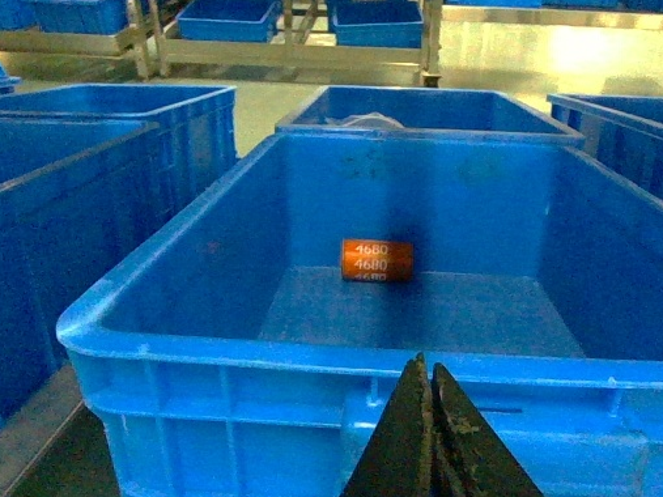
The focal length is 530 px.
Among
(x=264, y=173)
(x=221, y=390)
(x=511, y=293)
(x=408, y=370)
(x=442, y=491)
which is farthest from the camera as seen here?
(x=511, y=293)

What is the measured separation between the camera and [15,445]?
343mm

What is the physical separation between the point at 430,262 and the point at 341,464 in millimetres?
428

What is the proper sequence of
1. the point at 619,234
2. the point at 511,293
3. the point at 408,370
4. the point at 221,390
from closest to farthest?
the point at 408,370 < the point at 221,390 < the point at 619,234 < the point at 511,293

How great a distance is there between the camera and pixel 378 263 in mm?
573

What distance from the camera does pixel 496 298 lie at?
55.3 centimetres

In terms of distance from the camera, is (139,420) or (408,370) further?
(139,420)

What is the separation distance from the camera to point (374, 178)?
1.884 ft

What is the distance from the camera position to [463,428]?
0.08 metres

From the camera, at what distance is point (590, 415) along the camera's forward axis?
17.7 centimetres

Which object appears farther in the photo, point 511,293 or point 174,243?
point 511,293

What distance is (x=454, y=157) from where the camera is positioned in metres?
0.56

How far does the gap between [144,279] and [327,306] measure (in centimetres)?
31.0

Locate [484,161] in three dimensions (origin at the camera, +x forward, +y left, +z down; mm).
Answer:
(556, -165, -93)

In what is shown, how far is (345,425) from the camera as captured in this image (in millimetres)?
179

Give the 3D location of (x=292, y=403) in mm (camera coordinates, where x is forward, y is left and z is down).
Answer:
(190, 14, 56)

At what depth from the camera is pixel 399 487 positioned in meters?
0.06

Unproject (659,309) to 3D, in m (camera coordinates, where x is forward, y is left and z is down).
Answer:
(0.331, -0.215, 0.040)

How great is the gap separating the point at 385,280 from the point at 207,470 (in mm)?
394

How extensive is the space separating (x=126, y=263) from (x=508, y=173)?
1.403 ft

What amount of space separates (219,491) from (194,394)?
4.9cm

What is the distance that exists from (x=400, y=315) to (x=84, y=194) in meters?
0.31

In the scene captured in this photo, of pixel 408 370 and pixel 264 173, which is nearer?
pixel 408 370
